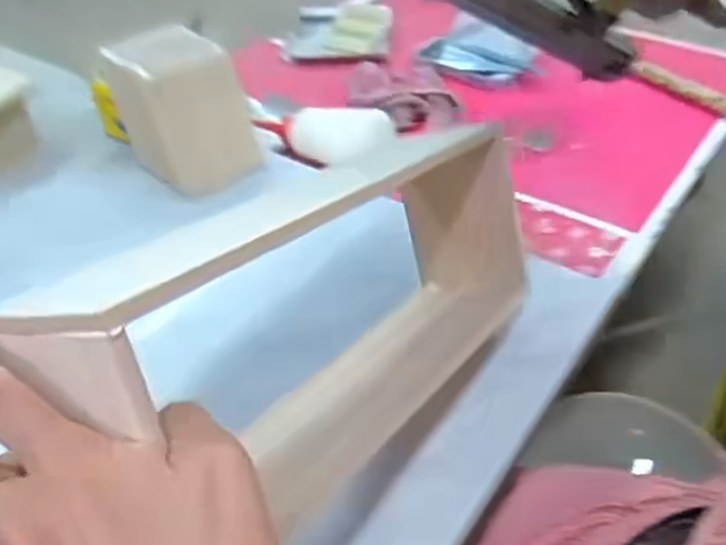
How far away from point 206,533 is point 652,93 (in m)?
0.724

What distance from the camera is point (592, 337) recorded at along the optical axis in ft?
1.837

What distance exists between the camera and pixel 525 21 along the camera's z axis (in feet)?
1.691

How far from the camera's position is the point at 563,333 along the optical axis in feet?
1.836

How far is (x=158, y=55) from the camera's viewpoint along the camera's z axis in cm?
66.3

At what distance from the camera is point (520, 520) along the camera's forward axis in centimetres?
51.1

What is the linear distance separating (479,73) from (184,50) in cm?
37.3

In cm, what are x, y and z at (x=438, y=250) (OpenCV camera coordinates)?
(5.9, -1.6, 56.7)

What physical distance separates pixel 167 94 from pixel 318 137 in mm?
153

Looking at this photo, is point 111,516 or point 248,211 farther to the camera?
point 248,211

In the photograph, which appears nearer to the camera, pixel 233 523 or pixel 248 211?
pixel 233 523

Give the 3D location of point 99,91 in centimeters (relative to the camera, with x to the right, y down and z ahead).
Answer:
(-26.2, -18.0, 75.1)

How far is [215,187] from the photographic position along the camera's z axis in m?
0.711

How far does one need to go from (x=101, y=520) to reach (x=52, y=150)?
0.574 metres

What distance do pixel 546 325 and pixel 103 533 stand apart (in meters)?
0.400

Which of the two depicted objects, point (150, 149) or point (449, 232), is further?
point (150, 149)

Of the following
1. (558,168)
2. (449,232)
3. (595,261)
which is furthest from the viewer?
(558,168)

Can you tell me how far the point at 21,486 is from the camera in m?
0.257

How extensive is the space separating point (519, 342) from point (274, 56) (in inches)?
21.71

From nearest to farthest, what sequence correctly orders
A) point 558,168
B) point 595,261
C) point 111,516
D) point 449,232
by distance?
point 111,516
point 449,232
point 595,261
point 558,168

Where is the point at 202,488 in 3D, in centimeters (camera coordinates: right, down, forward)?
(-5.3, 7.1, 24.3)

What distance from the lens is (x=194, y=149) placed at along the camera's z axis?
685 mm

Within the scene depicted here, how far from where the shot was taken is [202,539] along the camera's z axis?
0.761 ft
